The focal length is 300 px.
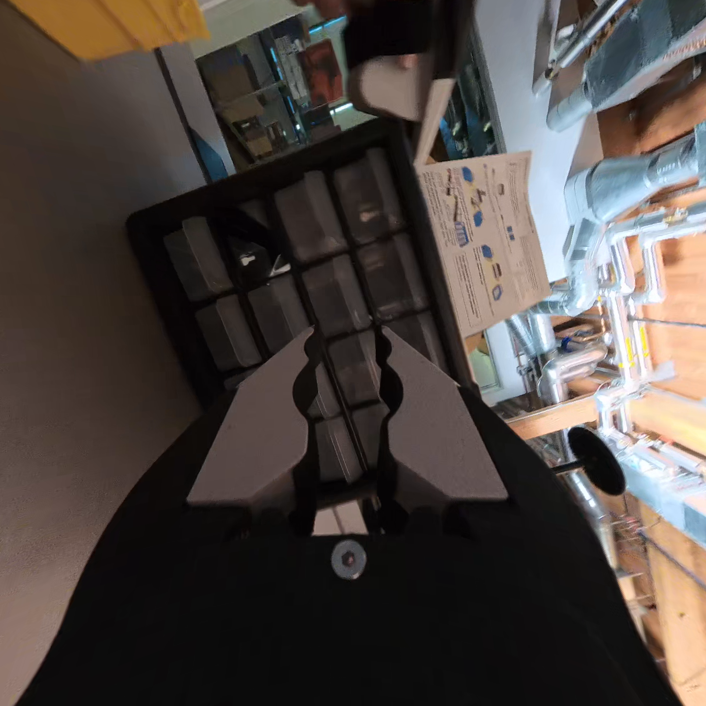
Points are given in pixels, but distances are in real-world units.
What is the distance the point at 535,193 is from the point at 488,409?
10.454 feet

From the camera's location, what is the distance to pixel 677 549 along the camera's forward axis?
123.12 inches

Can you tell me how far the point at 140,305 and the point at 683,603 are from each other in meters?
5.726

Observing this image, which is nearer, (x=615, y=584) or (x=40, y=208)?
(x=615, y=584)

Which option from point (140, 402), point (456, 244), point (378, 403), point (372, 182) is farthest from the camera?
point (456, 244)

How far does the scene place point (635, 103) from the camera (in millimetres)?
2358

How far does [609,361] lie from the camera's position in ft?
10.183

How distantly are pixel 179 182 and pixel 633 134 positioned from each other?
365.8 cm

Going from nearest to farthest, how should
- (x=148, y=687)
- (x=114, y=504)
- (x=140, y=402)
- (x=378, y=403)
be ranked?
(x=148, y=687), (x=114, y=504), (x=140, y=402), (x=378, y=403)

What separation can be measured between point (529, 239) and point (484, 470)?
0.661 m

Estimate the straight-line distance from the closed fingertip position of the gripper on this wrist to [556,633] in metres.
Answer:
0.127

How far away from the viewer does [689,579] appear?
3226mm

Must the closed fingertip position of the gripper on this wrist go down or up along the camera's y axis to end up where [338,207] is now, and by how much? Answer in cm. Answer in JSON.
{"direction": "up", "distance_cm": 9.3}

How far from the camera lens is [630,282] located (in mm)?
2278

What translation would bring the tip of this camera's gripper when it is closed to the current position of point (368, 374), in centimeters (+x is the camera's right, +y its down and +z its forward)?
(1.4, 3.0, 8.3)

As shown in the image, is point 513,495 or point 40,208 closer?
point 513,495

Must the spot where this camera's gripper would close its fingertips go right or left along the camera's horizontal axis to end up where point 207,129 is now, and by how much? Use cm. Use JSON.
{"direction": "left", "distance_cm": 23.5}

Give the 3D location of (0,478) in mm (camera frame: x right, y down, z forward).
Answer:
(-133, 47, 112)

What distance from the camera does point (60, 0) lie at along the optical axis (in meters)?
0.188

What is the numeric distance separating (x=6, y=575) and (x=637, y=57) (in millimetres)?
2871

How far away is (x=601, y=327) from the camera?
10.898ft

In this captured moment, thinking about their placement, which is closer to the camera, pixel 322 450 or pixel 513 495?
pixel 513 495

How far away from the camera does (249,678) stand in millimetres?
39

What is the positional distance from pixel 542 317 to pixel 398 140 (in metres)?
3.659

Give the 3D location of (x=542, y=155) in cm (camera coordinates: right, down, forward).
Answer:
(158.4, -164.6, 247.1)

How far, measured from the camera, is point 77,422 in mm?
145

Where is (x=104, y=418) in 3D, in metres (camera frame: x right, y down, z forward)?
(-0.133, 0.035, 0.158)
